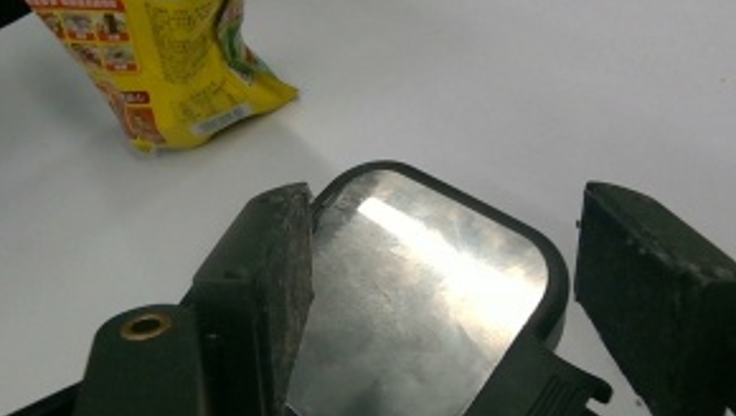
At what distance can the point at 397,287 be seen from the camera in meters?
0.13

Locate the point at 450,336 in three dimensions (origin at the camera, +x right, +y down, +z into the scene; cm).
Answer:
(1.9, 2.9, 12.4)

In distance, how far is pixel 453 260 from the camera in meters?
0.13

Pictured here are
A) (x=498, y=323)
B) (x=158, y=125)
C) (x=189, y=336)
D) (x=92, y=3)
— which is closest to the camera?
(x=189, y=336)

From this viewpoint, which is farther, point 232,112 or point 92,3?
point 232,112

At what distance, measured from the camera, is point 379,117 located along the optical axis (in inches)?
11.76

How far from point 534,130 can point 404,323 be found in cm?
16.9

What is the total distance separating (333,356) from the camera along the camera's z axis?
0.13 meters

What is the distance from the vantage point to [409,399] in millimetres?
119

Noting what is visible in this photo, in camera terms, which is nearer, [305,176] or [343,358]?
[343,358]

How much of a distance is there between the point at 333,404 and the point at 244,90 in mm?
209

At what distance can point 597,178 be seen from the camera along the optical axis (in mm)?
240

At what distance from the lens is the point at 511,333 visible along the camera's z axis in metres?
0.12

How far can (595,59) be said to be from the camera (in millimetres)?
285

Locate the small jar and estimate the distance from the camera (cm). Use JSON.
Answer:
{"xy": [425, 318], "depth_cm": 12.8}

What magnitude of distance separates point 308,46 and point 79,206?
16.4cm

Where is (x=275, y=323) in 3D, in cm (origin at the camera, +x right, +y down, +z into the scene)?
(-1.3, 1.6, 7.8)

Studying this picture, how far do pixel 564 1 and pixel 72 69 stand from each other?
34.1cm
